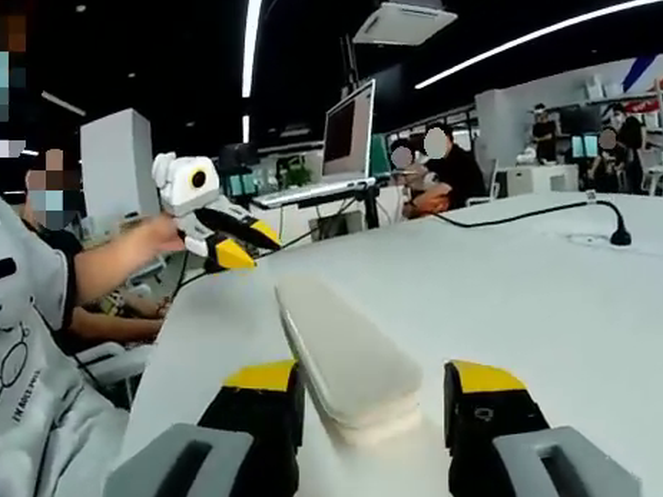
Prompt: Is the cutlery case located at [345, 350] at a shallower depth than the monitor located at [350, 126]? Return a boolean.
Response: True

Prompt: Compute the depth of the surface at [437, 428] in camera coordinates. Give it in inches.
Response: Around 5.4 inches.

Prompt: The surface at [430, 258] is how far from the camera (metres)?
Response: Around 0.435 metres.

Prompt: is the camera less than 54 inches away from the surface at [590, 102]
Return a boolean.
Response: False

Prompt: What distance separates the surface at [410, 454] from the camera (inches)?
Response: Around 4.9 inches.

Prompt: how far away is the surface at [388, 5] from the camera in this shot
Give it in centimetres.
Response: Around 219.1 centimetres.

